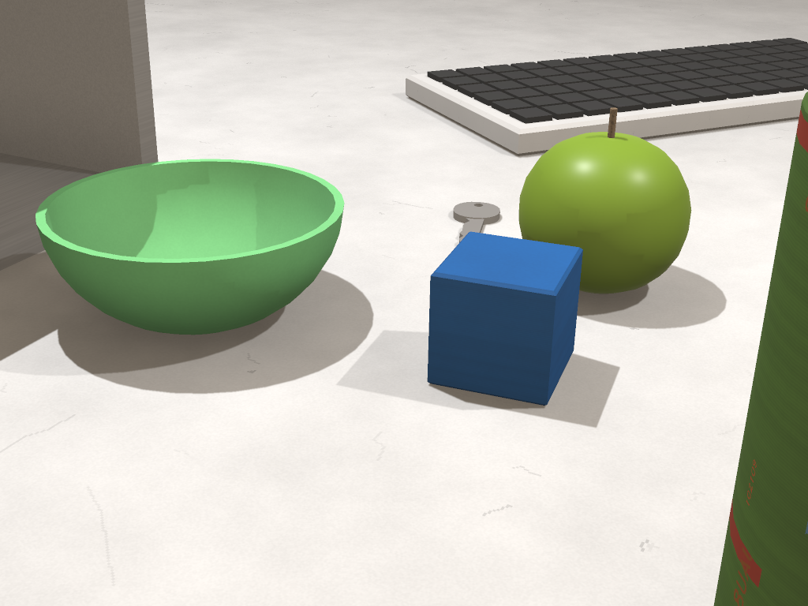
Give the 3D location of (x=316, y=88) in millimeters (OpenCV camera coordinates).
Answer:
(-54, -132, 661)

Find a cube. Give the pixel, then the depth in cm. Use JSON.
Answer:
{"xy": [503, 316], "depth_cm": 30.8}

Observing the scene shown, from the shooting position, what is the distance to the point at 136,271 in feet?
1.034

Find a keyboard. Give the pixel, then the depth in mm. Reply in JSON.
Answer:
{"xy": [624, 82], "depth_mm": 619}

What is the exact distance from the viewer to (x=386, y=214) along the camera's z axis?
46.1 centimetres

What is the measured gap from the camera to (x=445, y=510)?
268 millimetres

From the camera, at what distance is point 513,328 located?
30.8cm

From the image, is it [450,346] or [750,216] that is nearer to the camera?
[450,346]

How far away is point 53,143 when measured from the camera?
1.572 feet

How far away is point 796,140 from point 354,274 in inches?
9.98

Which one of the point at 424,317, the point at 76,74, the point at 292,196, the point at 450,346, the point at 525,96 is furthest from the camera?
the point at 525,96

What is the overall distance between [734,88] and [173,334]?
1.269ft

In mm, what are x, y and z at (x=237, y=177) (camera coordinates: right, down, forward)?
(-63, -47, 402)

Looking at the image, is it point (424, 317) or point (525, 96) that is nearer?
point (424, 317)

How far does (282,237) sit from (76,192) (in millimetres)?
74

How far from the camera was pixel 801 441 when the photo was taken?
6.23 inches

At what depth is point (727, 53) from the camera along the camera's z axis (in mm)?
694

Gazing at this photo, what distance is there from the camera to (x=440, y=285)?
31.1cm

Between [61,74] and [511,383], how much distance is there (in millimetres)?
261
